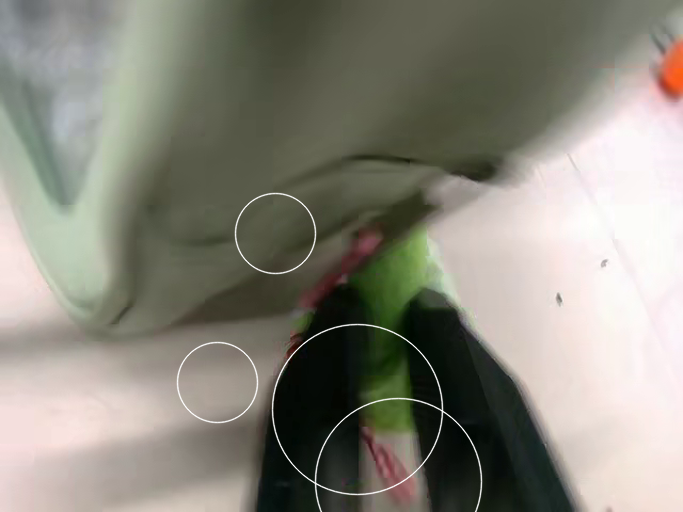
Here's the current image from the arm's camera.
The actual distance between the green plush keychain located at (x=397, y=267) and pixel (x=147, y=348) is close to 6.7 cm.
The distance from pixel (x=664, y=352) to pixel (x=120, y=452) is 24.1 cm.
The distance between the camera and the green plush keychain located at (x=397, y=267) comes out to 8.8 cm.
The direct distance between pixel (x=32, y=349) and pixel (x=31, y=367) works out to 0.4 cm.
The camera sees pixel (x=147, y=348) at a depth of 10.6 cm.
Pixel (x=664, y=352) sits 20.7 cm from the camera.
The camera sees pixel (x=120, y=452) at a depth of 9.8 cm.
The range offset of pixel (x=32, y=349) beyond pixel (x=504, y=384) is 2.7 cm.
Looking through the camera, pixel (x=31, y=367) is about 9.6 cm away.
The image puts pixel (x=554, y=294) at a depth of 18.2 cm.
